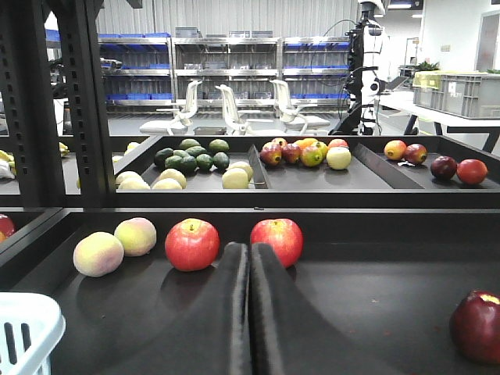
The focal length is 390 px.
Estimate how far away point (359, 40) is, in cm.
224.8
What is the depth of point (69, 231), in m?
0.799
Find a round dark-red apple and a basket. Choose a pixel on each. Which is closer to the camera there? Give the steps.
Round dark-red apple: at (282, 233), depth ~ 68.8 cm
Basket: at (33, 323), depth ~ 36.3 cm
Comparison: 36.3 < 68.8
Answer: basket
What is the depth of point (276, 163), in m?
1.376
